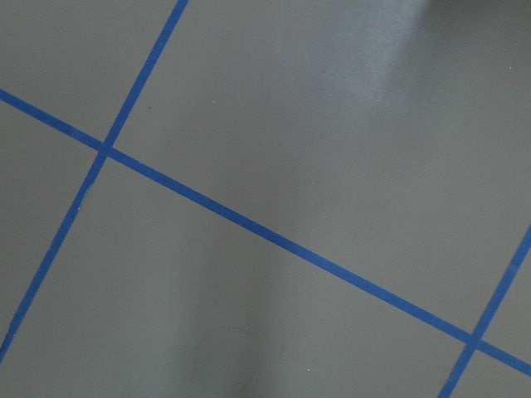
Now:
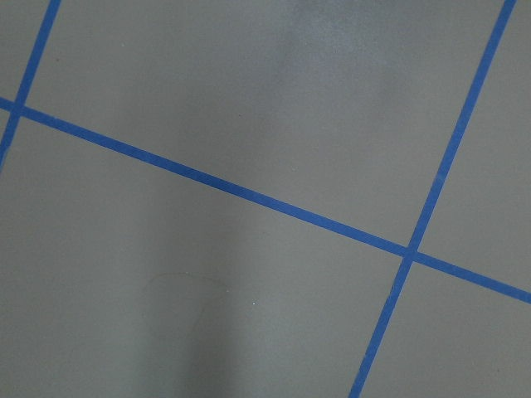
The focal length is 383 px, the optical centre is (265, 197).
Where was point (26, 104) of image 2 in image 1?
[114, 146]
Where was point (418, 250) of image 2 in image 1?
[482, 339]
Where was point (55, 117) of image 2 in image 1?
[139, 161]
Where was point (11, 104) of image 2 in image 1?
[100, 144]
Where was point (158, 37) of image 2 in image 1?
[248, 98]
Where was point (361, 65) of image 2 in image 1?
[443, 146]
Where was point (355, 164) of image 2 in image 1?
[427, 243]
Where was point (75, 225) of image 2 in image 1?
[143, 267]
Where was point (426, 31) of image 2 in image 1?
[513, 120]
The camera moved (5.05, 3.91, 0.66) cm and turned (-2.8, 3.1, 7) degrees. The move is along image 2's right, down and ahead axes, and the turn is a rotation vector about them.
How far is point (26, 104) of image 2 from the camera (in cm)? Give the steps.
Same point in image 1: (114, 146)
Lens distortion: small
Without the rotation = (114, 146) rotated by (2.8, -3.1, -7) degrees = (82, 146)
Parallax in x = 82 - 26 = 56 px
Pixels from centre = 82 - 265 = -183 px
Depth = (focal length * move right - pixels from centre * move ahead) / parallax = (383 * 5.05 - (-183) * 0.66) / 56 = (1934.15 - (-120.78)) / 56 = 2054.93 / 56 = 36.7 cm
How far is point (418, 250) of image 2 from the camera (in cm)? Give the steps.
Same point in image 1: (482, 339)
Lens distortion: small
Without the rotation = (482, 339) rotated by (2.8, -3.1, -7) degrees = (466, 289)
Parallax in x = 466 - 418 = 48 px
Pixels from centre = 466 - 265 = 201 px
Depth = (focal length * move right - pixels from centre * move ahead) / parallax = (383 * 5.05 - 201 * 0.66) / 48 = (1934.15 - 132.66) / 48 = 1801.49 / 48 = 37.5 cm
